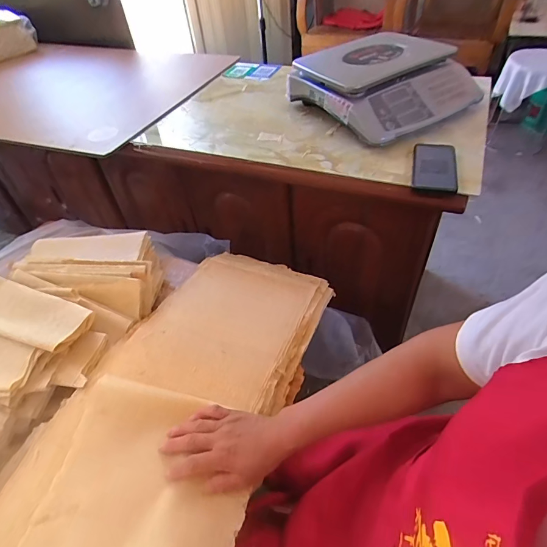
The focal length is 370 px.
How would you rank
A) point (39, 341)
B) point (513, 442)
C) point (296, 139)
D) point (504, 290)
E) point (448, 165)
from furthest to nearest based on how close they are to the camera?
point (504, 290) → point (296, 139) → point (448, 165) → point (39, 341) → point (513, 442)

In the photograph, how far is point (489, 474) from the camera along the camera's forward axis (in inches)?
9.37

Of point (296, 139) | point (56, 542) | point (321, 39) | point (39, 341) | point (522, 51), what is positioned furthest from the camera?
point (321, 39)

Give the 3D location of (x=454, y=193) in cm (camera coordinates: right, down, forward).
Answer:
(32.4, -14.3, 66.2)

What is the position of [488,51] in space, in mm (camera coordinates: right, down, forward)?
(1125, -1160, 1934)

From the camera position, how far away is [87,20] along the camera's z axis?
1.415 m

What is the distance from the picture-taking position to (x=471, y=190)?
2.179ft

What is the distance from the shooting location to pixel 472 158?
0.744 meters

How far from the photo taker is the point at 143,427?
53.5cm

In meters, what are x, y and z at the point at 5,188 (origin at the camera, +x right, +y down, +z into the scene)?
(-1.072, -0.340, 1.482)

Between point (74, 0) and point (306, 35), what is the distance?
1574 millimetres

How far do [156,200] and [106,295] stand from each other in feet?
1.534

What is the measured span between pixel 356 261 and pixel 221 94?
2.095ft

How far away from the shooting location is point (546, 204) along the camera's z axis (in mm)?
1594

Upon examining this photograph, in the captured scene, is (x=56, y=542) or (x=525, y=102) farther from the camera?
(x=525, y=102)

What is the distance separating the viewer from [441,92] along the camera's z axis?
834mm

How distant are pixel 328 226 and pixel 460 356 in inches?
21.55

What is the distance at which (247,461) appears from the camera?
0.480 meters

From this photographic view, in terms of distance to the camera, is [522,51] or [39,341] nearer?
[39,341]

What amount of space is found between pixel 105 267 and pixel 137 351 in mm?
204

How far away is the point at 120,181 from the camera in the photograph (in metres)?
1.130

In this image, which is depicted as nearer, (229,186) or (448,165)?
(448,165)
